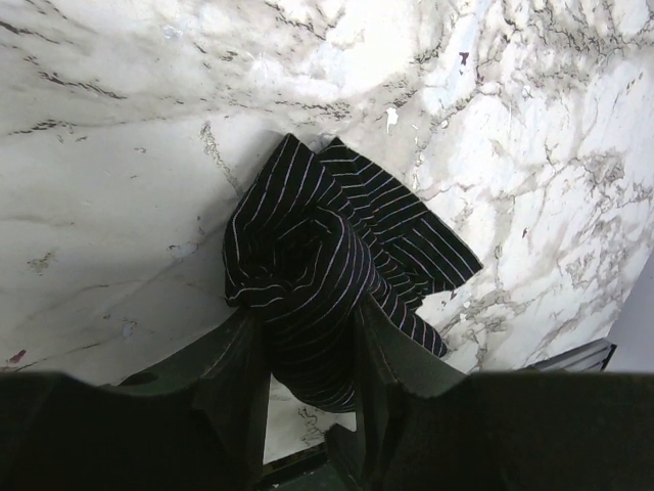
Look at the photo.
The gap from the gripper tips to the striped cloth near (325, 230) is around 31 millimetres.
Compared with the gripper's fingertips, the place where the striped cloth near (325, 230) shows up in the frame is higher.
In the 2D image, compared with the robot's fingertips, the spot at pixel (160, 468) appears lower.
